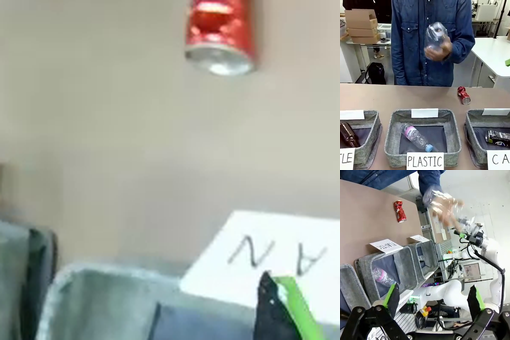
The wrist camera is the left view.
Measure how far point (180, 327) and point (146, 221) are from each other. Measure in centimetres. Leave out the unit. 8.3
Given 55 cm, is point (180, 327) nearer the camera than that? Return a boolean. True
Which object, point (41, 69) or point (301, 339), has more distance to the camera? point (41, 69)
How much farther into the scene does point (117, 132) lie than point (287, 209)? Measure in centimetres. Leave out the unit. 6.6
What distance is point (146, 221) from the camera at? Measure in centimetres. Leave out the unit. 46.3
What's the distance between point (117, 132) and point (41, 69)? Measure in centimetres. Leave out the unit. 10.1
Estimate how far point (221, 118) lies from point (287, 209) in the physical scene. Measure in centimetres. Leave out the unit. 8.3
